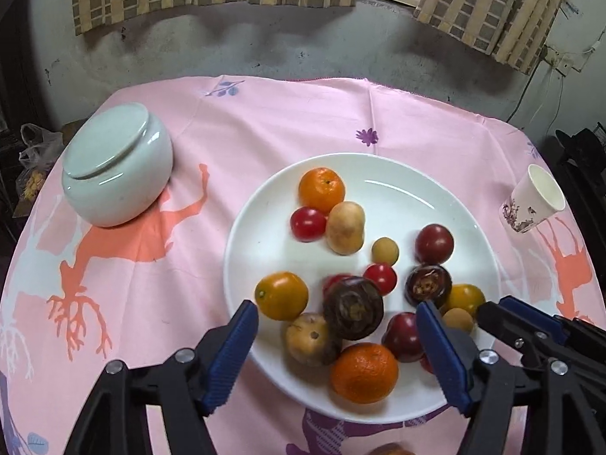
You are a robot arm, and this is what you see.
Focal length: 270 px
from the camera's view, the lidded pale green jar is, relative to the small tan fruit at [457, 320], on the left.
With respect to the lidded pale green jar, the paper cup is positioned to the right in the frame.
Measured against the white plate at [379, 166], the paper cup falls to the right in the image.
